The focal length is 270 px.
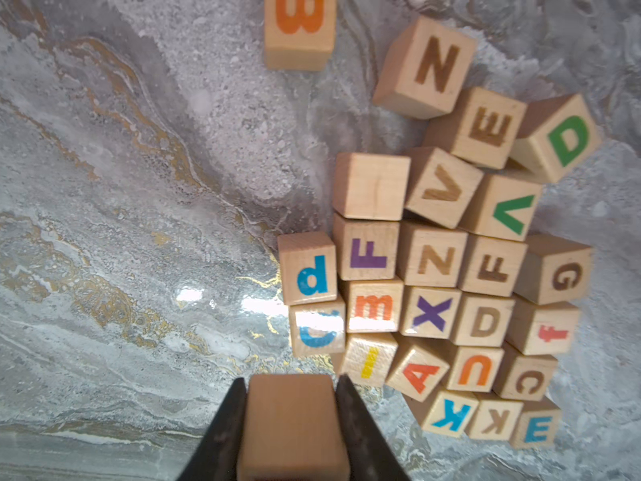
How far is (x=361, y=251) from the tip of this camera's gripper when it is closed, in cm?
7.1

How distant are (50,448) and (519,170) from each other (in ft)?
1.135

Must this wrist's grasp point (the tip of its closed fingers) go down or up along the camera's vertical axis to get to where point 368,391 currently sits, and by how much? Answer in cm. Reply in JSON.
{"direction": "down", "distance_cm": 5.5}

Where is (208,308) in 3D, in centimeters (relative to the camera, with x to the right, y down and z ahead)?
(-7.1, 4.0, 16.5)

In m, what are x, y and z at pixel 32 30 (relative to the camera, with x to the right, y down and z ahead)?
(-0.137, -0.094, 0.113)

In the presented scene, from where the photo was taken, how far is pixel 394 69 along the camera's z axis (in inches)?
5.04

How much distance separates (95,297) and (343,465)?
0.164 metres

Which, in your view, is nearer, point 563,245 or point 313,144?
point 313,144

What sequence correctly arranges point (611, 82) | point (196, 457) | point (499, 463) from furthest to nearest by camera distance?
point (499, 463)
point (611, 82)
point (196, 457)

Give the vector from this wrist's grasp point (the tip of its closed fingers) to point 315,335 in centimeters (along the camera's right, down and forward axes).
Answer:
(0.7, -0.1, 5.4)

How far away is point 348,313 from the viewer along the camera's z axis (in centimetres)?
15.0

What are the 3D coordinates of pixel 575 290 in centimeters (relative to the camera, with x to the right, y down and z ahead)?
(14.5, 2.7, 17.2)

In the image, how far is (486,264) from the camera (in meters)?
0.156

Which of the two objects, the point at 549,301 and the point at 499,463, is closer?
the point at 549,301

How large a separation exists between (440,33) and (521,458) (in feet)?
1.021

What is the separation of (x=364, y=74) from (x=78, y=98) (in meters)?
0.148

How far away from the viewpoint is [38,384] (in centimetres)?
15.7

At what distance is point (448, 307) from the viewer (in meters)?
0.160

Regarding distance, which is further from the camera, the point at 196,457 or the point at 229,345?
the point at 229,345

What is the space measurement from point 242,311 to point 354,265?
7.9cm

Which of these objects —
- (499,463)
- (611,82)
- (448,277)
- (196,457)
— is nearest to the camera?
(196,457)

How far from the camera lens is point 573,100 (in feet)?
0.465

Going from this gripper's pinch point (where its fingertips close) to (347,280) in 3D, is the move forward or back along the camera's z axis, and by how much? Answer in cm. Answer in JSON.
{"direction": "forward", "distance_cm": 5.3}

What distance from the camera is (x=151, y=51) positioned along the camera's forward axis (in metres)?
0.125

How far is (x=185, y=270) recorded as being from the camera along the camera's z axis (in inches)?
6.14

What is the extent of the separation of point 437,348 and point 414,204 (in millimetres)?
91

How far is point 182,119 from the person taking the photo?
0.444ft
